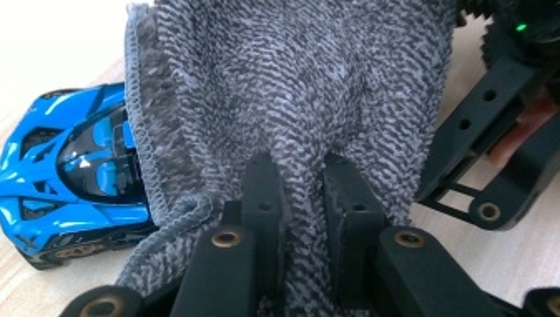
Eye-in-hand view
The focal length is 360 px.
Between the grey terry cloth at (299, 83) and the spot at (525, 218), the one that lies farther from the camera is the spot at (525, 218).
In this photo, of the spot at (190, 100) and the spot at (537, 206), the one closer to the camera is the spot at (190, 100).
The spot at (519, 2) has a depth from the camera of 9.6cm.
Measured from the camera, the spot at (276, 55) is 10.4cm away.
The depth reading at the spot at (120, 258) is 14.3cm.
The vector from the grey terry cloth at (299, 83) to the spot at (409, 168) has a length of 3.6cm.
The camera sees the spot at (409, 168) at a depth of 9.3cm.
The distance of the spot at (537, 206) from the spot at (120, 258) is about 18.1cm.
